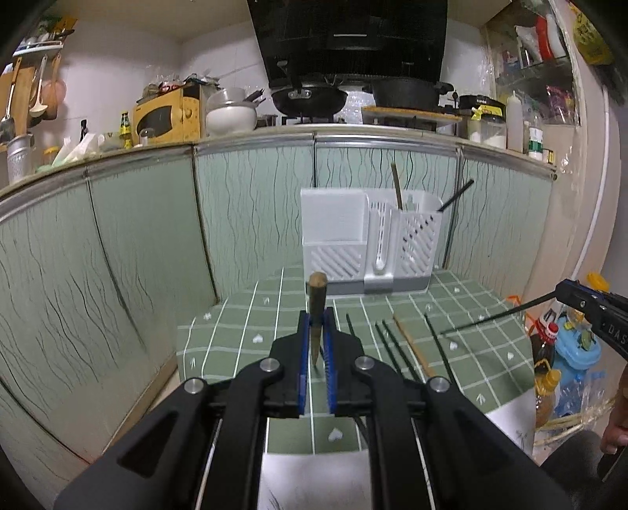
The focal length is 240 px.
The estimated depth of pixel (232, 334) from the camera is 34.3 centimeters.
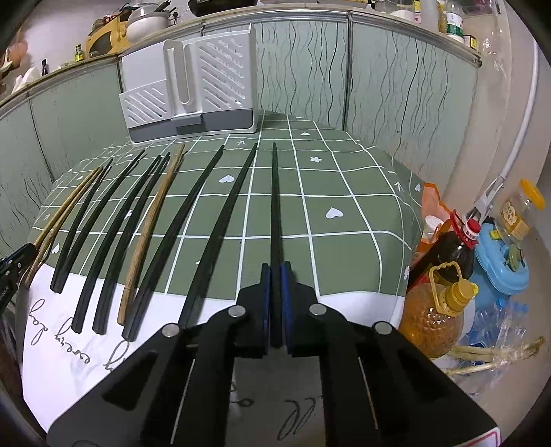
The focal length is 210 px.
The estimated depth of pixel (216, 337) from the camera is 6.2 centimeters.
